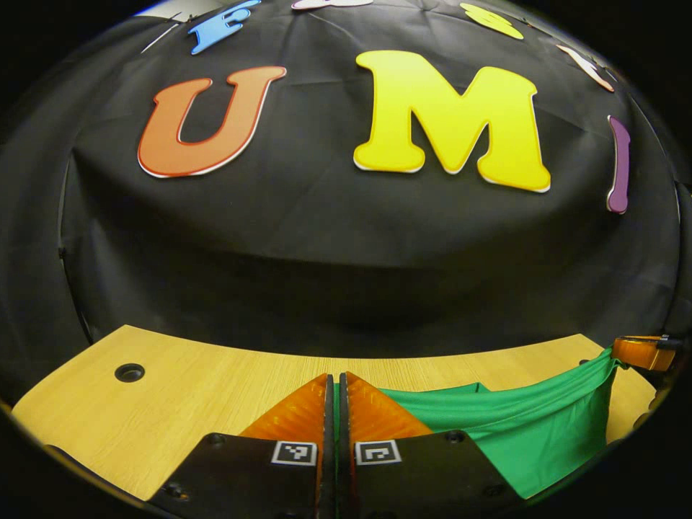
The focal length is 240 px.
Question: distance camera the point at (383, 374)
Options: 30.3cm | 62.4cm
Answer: 30.3cm

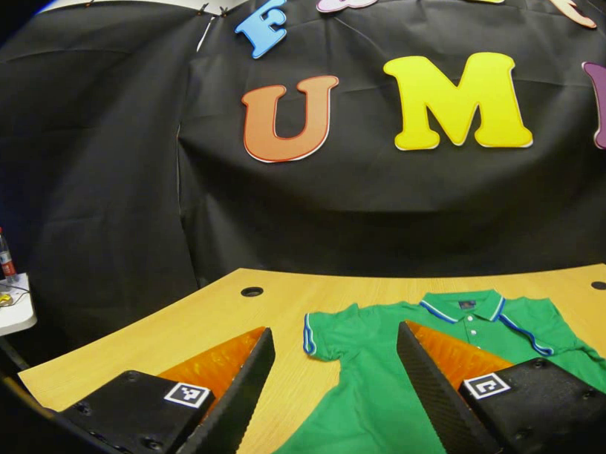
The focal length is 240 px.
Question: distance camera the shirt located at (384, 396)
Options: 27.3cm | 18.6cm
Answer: 18.6cm

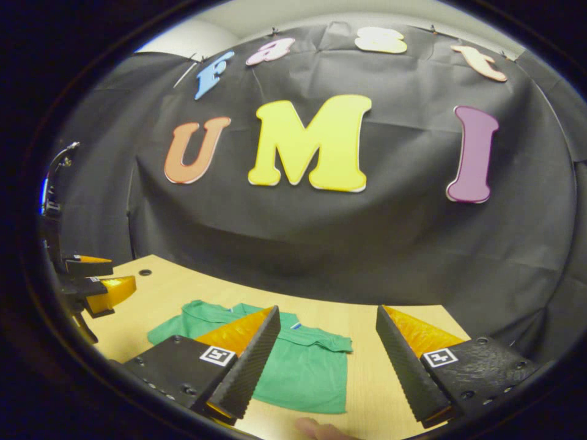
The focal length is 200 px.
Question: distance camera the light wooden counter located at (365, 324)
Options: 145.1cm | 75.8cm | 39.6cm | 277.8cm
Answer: 39.6cm

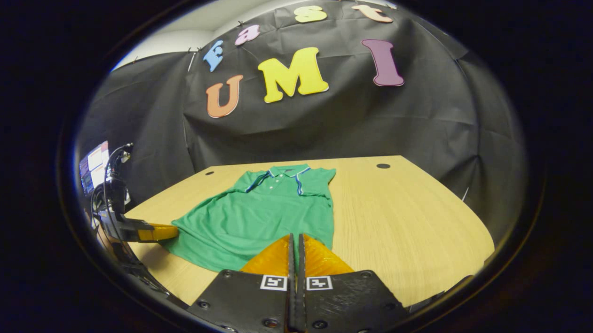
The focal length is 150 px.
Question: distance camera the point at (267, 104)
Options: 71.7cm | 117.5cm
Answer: 71.7cm

